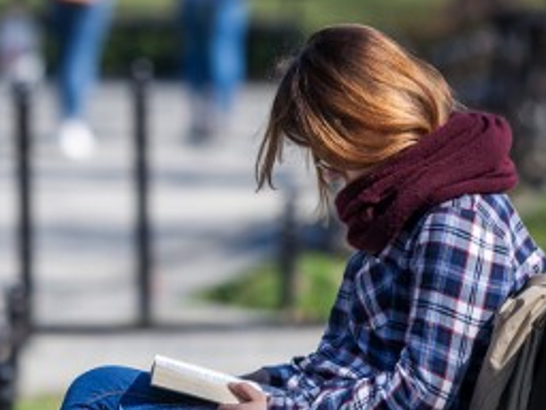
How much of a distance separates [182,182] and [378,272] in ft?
49.2

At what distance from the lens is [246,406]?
23.3 ft

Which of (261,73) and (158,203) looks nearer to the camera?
(158,203)

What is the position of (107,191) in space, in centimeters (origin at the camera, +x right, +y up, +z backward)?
(-95, 8, -2195)

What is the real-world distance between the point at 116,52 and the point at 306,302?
17300 millimetres

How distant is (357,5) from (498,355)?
127ft

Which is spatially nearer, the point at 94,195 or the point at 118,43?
the point at 94,195

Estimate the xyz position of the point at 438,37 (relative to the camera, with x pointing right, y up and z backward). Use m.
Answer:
(1.42, 1.44, -32.91)

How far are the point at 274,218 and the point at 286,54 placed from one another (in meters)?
12.0

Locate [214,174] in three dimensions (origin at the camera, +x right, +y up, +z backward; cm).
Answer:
(-35, 18, -2277)

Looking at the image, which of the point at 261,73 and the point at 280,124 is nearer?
the point at 280,124

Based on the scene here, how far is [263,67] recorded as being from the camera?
3170 cm

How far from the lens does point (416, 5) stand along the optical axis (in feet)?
145

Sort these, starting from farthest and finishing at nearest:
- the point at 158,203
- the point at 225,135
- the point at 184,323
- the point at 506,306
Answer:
the point at 225,135, the point at 158,203, the point at 184,323, the point at 506,306

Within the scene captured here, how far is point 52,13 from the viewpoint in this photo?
84.0 feet

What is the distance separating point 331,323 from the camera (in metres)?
7.43

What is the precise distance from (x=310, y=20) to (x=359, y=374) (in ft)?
115

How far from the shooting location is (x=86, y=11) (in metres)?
25.0

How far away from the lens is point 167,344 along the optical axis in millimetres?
14632

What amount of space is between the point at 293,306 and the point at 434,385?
896cm

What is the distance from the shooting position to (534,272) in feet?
23.6

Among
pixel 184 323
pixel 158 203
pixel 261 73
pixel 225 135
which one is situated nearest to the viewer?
pixel 184 323

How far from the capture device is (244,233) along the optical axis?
754 inches
